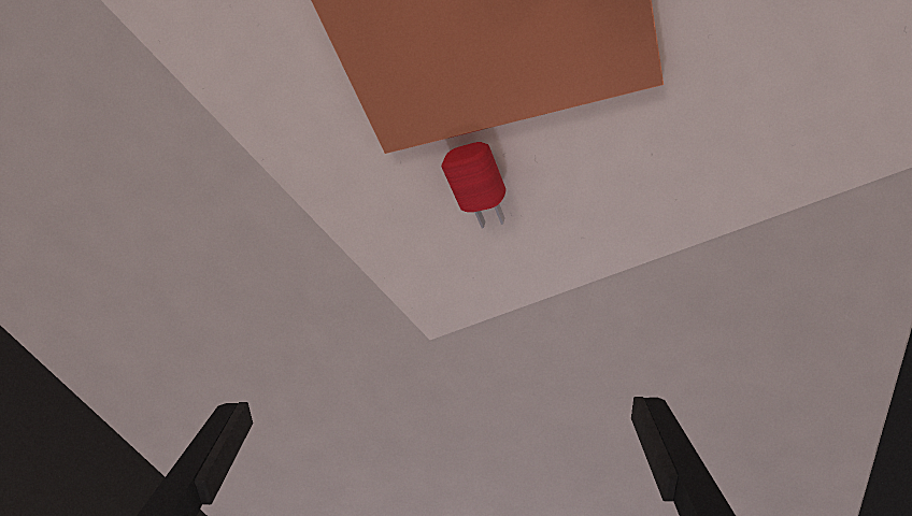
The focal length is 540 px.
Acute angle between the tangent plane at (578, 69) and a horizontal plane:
0°
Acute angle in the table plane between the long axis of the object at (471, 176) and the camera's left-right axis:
68°
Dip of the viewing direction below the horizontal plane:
48°
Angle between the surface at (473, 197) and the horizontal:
0°
